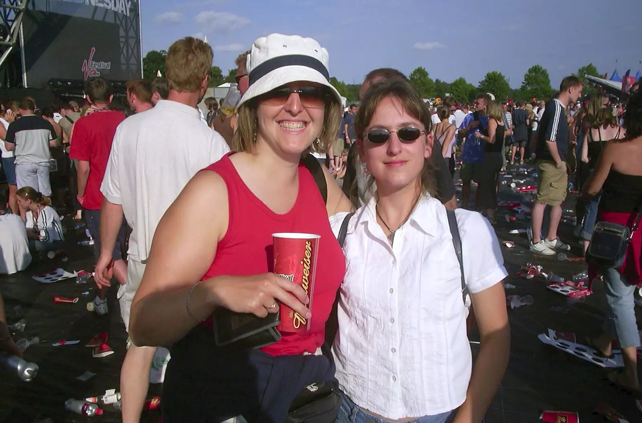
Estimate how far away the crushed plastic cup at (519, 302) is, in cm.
550.8
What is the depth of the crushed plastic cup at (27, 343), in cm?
450.8
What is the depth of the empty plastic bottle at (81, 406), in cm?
349.8
